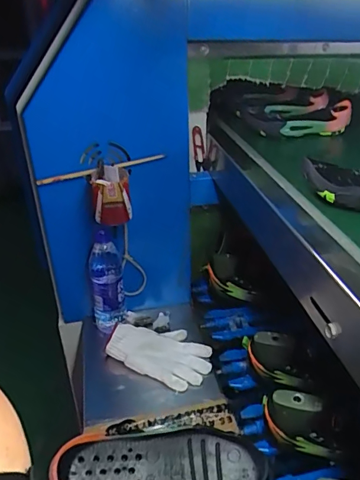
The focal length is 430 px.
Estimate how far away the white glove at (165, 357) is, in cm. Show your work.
Endpoints: (106, 343), (209, 372)
Real span: about 20.8 cm
Apparent span = sqrt((209 - 106)^2 + (372 - 343)^2) = 107 px
Depth = focal length * real span / apparent span = 430 * 20.8 / 107 = 83.6 cm
